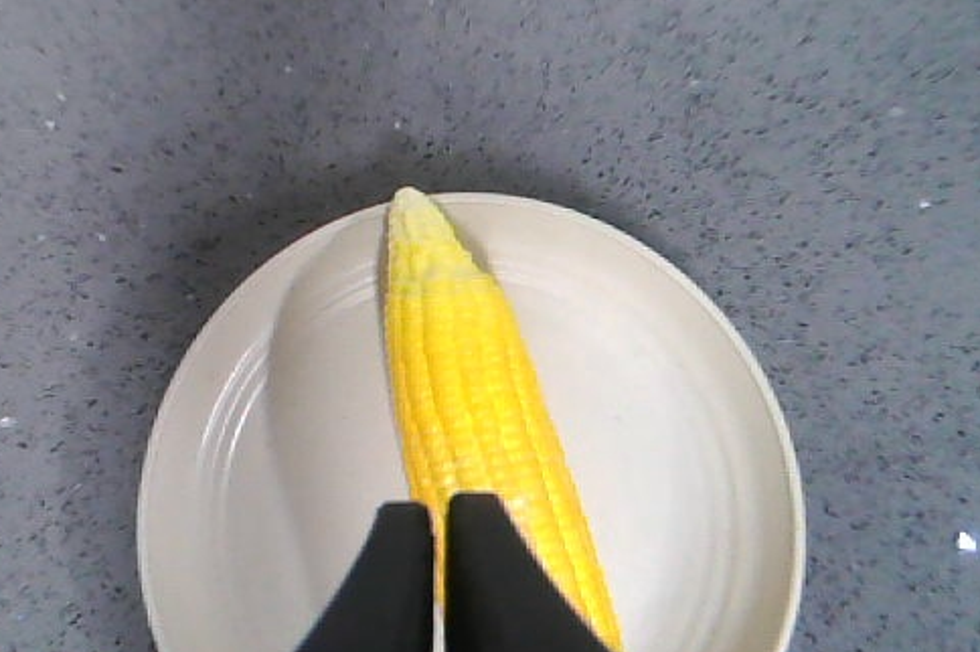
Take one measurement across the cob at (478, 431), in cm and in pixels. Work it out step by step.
True size ≈ 4.4 cm
Endpoints: (403, 455), (546, 410)
Size in pixels = √((546 - 403)² + (455 - 410)²) = 150 px
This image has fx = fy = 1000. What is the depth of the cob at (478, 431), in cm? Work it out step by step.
Depth = focal length · true size / size in pixels = 1000 · 4.4 / 150 = 29.3 cm
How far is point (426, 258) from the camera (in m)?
0.292
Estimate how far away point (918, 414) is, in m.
0.328
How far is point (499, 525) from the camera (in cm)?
11.1
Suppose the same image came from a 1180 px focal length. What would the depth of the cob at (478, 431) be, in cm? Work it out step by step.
Depth = focal length · true size / size in pixels = 1180 · 4.4 / 150 = 34.6 cm
